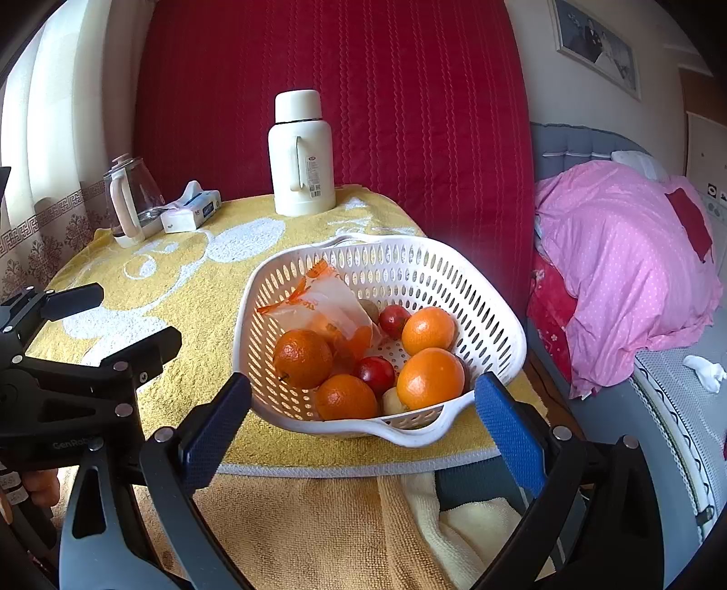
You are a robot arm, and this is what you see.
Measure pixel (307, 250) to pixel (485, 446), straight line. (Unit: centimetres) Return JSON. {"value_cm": 20.5}
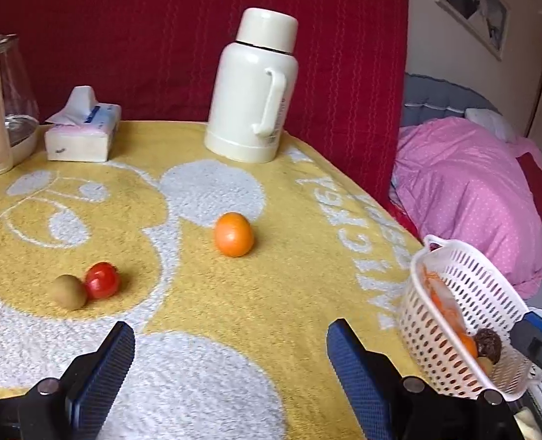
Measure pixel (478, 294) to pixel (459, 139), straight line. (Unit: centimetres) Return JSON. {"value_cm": 135.5}
